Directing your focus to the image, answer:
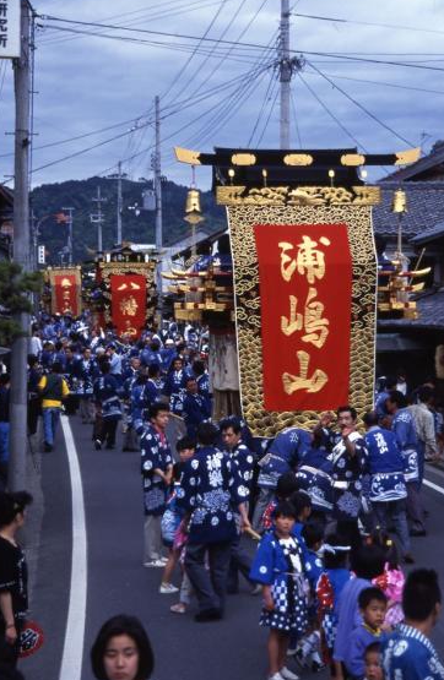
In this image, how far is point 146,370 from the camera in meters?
19.8

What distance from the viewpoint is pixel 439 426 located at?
1700 cm

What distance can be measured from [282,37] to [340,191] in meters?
9.21

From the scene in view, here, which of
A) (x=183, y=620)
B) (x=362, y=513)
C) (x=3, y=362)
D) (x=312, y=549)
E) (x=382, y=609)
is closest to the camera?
(x=382, y=609)

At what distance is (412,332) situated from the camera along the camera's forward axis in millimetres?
25964

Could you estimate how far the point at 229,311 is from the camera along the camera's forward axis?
13269mm

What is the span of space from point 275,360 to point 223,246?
197cm

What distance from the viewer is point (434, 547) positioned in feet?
39.2

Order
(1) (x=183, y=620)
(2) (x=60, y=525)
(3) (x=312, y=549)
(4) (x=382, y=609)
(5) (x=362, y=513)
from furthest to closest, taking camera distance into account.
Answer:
1. (2) (x=60, y=525)
2. (5) (x=362, y=513)
3. (1) (x=183, y=620)
4. (3) (x=312, y=549)
5. (4) (x=382, y=609)

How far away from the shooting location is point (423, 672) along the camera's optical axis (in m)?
4.49

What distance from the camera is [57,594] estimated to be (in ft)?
32.9

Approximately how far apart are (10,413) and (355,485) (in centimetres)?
428

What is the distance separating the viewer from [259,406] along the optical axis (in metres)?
12.8

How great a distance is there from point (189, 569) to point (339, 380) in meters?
4.32

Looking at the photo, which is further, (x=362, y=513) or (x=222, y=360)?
(x=222, y=360)

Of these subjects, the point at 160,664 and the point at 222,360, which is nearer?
the point at 160,664

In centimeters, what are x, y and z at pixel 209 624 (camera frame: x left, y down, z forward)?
(10, 230, 902)

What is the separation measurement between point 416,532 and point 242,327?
3033mm

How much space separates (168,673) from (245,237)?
6296 millimetres

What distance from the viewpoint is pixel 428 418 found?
13.1m

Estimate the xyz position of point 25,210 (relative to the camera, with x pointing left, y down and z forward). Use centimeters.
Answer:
(227, -150, 1292)

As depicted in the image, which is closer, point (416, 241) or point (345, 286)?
point (345, 286)

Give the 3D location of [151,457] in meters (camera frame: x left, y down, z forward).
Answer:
(0.68, 1.13, 10.73)
